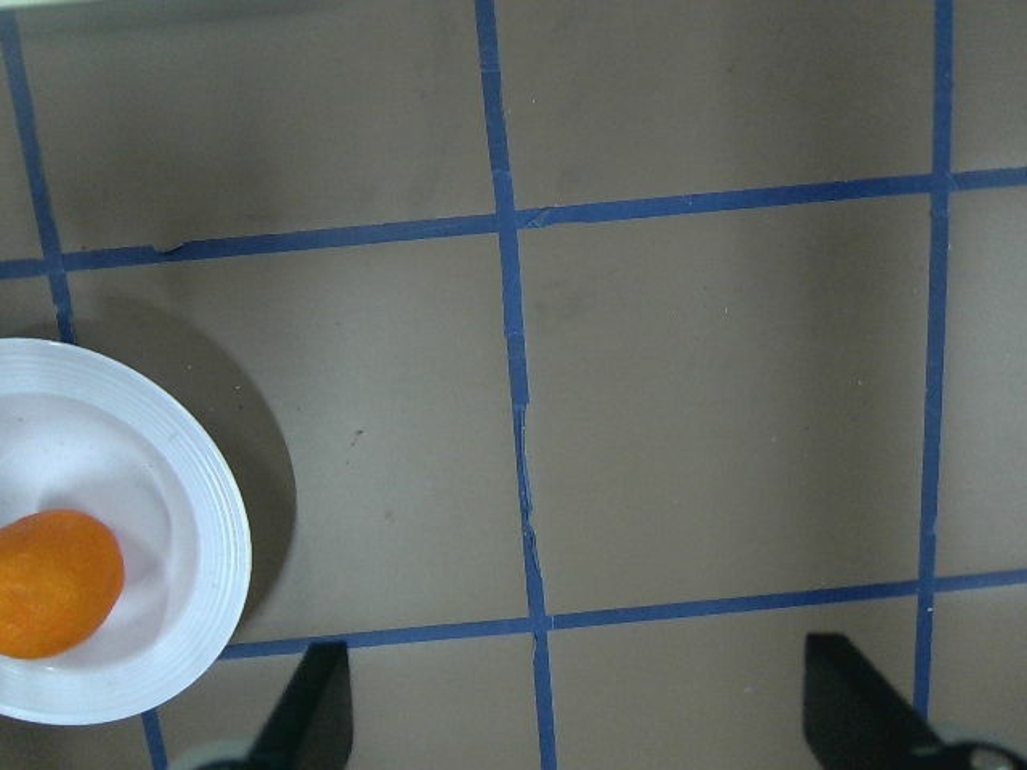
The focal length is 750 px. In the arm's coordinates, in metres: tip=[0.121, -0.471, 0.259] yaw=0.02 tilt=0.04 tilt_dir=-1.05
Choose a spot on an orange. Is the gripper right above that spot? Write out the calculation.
Orange: at (61, 568)
Going straight down, the gripper lands at: (528, 415)
Offset right in the picture ≈ -0.239 m
Offset up in the picture ≈ -0.062 m
Picture right, in the arm's axes = (cos(yaw), sin(yaw)) = (cos(0.02), sin(0.02)) = (1.000, 0.020)
Picture up, in the arm's axes = (-sin(yaw), cos(yaw)) = (-0.020, 1.000)
Move = offset right × picture right + offset up × picture up = -0.239 × (1.000, 0.020) + (-0.062) × (-0.020, 1.000) = (-0.238, -0.067) m
Target = tip + move = (0.121, -0.471) + (-0.238, -0.067) = (-0.117, -0.538) m
Distance to move = √((-0.238)² + (-0.067)²) = 0.247 m
Lined up (within 0.02 m)? 0.247 ≥ 0.02, so no
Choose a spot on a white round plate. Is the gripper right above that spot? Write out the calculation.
White round plate: at (98, 441)
Going straight down, the gripper lands at: (528, 415)
Offset right in the picture ≈ -0.240 m
Offset up in the picture ≈ -0.007 m
Picture right, in the arm's axes = (cos(yaw), sin(yaw)) = (cos(0.02), sin(0.02)) = (1.000, 0.020)
Picture up, in the arm's axes = (-sin(yaw), cos(yaw)) = (-0.020, 1.000)
Move = offset right × picture right + offset up × picture up = -0.240 × (1.000, 0.020) + (-0.007) × (-0.020, 1.000) = (-0.240, -0.012) m
Target = tip + move = (0.121, -0.471) + (-0.240, -0.012) = (-0.119, -0.483) m
Distance to move = √((-0.240)² + (-0.012)²) = 0.240 m
Lined up (within 0.02 m)? 0.240 ≥ 0.02, so no
